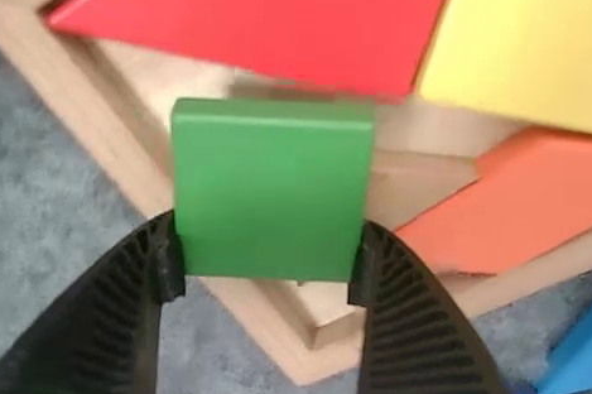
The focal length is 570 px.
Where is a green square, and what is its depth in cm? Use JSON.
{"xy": [270, 183], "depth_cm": 10.9}
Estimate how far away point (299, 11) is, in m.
0.101
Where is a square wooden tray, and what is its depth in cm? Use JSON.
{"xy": [112, 91], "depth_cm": 11.5}
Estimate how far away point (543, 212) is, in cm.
12.1
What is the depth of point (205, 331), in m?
0.150
